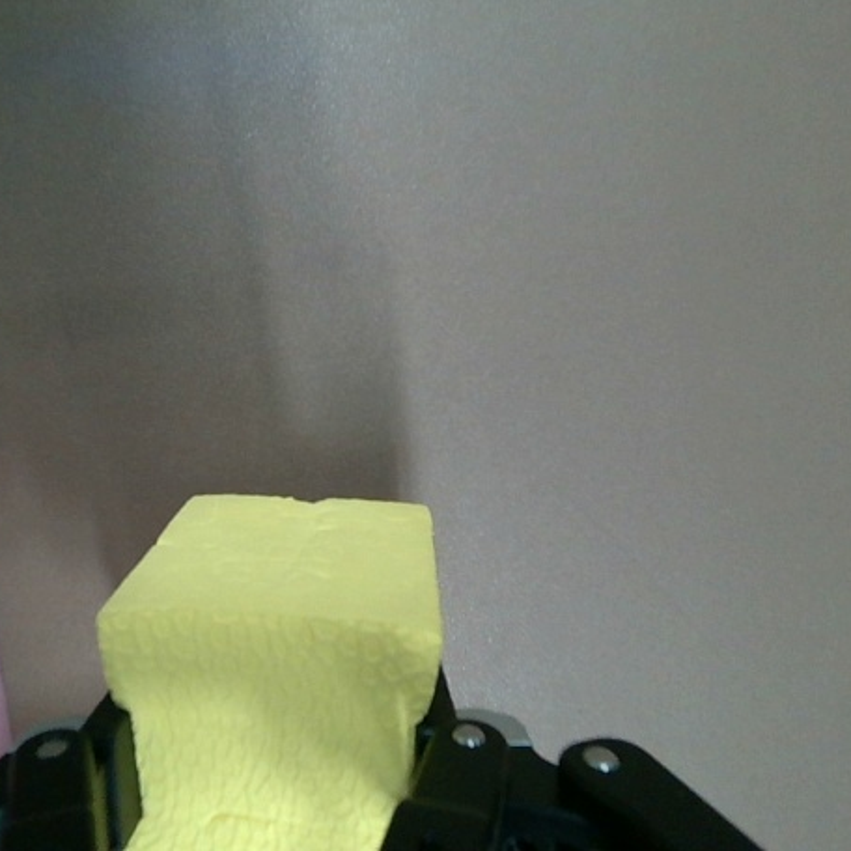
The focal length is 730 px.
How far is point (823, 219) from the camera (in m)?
0.201
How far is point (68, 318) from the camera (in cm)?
18.9
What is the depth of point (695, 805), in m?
0.096
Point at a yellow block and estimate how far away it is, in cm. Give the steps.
Location: (269, 641)
Opposite edges: (105, 673), (435, 673)
Size in pixels = 435 - 105 = 330 px
True size ≈ 5.5 cm
Depth = focal length · true size / size in pixels = 730 · 5.5 / 330 = 12.2 cm
